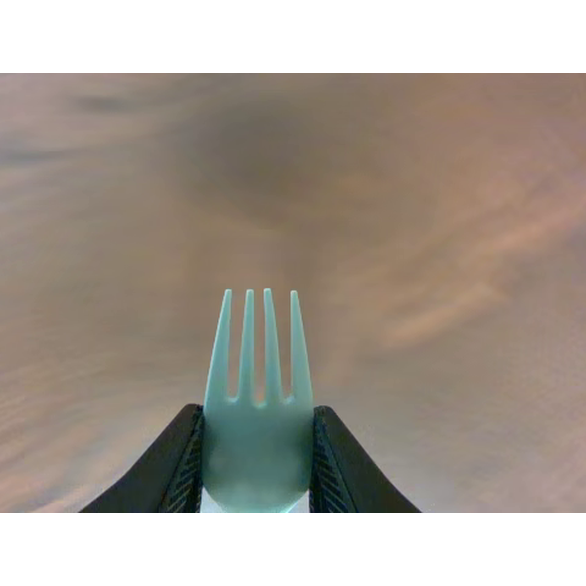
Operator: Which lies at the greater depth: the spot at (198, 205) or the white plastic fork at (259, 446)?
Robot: the spot at (198, 205)
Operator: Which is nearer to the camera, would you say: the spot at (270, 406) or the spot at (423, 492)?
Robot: the spot at (270, 406)
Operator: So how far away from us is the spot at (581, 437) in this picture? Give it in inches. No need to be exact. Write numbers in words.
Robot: eleven inches
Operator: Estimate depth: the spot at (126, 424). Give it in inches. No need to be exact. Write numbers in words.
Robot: eleven inches
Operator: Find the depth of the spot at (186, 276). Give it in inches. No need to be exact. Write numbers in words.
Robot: eleven inches
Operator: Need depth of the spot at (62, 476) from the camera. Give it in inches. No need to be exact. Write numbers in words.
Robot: ten inches
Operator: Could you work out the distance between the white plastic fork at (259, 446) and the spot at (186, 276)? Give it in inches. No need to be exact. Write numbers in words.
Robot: eight inches
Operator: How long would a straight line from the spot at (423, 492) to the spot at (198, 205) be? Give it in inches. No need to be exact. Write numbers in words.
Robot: ten inches
